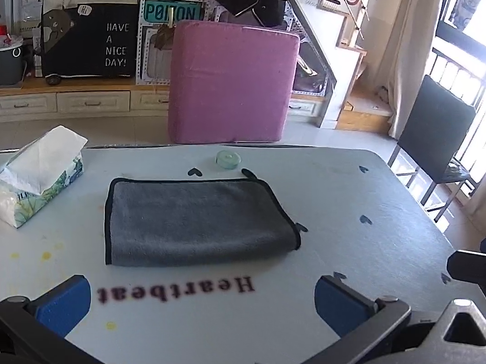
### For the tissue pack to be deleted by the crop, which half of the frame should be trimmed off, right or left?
left

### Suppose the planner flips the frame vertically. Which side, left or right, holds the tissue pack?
left

